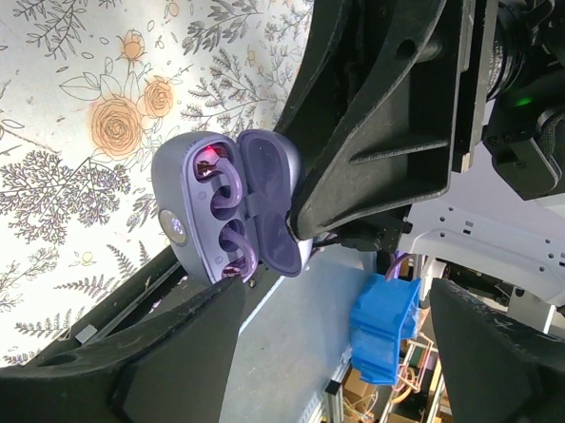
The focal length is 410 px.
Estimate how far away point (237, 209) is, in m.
0.156
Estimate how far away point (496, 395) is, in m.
0.084
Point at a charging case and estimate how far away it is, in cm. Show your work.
Location: (263, 157)
Opposite edges: (159, 211), (292, 200)
Span in the image = √((292 − 159)² + (211 − 200)²) = 133 px
Actual span ≈ 4.9 cm
Depth = focal length × actual span ÷ span in the image = 410 × 4.9 ÷ 133 = 15.1 cm
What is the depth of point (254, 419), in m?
0.566
